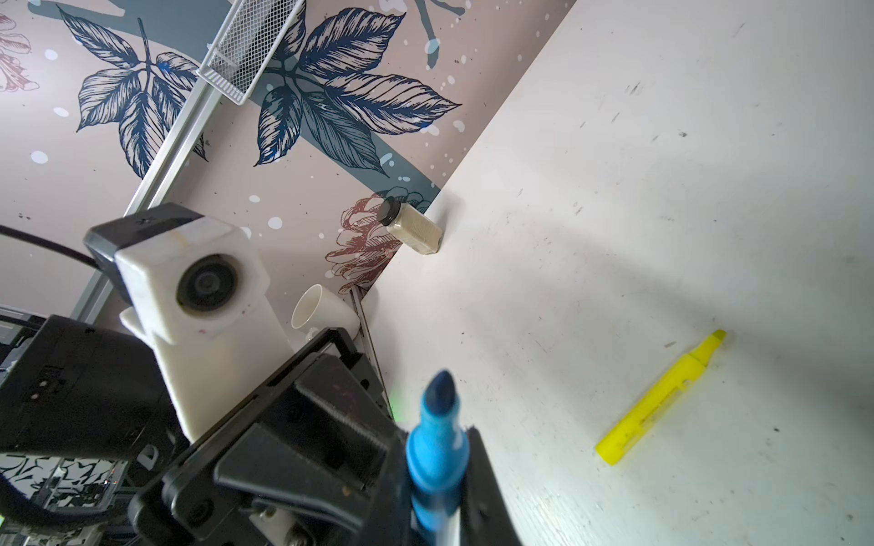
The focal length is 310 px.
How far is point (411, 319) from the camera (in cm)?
48.1
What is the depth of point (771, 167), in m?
0.234
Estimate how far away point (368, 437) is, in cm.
11.4
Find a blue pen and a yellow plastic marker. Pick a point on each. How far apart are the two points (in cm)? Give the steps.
Blue pen: at (438, 448), depth ≈ 6.7 cm
Yellow plastic marker: at (690, 366), depth ≈ 21.1 cm
Gap in the image plane ≈ 17.7 cm
Depth gap = 21.1 - 6.7 = 14.4 cm
Straight-line distance = √(gap in the image plane² + depth gap²) = √(17.7² + 14.4²) = 22.8 cm
